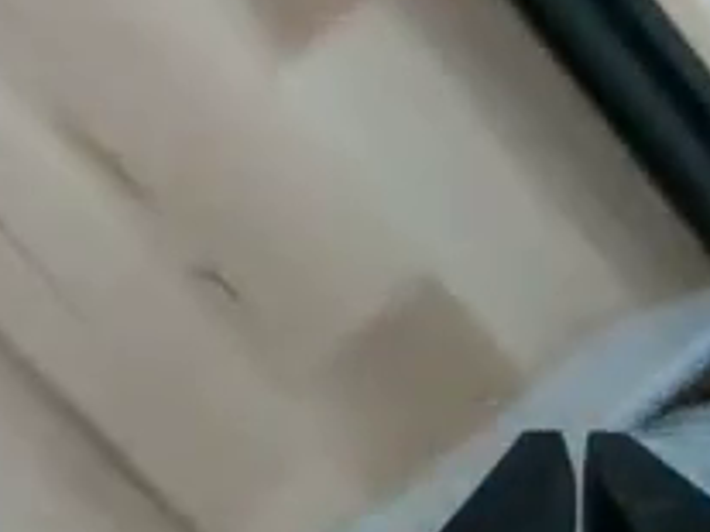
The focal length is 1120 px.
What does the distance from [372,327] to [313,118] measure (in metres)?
0.046

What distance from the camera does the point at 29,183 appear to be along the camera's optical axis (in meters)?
0.234

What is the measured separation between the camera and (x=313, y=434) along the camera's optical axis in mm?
240

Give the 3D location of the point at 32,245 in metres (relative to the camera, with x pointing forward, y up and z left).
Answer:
(0.234, 0.004, 0.064)

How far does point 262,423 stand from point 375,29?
88mm

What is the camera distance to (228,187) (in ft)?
0.786

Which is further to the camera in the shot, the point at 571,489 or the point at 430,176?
the point at 430,176

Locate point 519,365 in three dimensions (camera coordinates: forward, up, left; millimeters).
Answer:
(246, -22, -37)

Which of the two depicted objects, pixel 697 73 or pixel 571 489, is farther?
pixel 697 73

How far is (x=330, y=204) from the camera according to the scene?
0.242m

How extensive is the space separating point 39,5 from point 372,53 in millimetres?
68

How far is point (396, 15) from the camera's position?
0.245 m

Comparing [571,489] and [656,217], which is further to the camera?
[656,217]

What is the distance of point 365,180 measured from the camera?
24.3cm

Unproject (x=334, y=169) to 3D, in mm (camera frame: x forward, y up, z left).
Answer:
(243, 20, 4)

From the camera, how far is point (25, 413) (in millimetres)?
232

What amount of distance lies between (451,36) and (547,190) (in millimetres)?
40

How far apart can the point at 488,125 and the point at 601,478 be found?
0.164 metres

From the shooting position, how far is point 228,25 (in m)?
0.241

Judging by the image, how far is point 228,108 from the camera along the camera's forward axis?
240mm

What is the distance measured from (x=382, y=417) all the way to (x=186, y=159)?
0.223 feet
